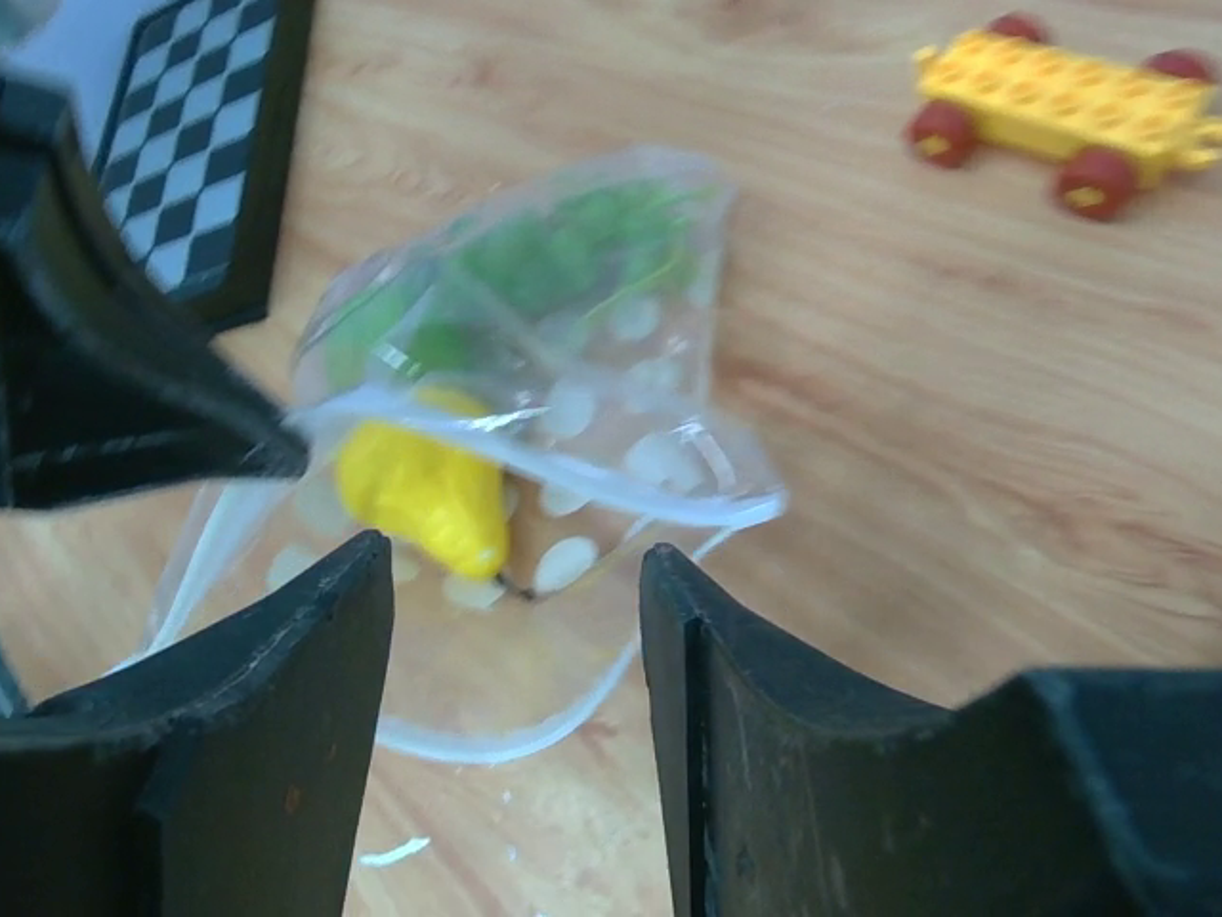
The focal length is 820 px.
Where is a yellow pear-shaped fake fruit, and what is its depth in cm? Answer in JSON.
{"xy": [417, 488], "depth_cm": 34.0}
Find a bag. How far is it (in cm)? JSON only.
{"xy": [552, 430], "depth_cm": 37.3}
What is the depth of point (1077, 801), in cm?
3.1
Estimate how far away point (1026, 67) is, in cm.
32.1
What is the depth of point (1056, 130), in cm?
31.1
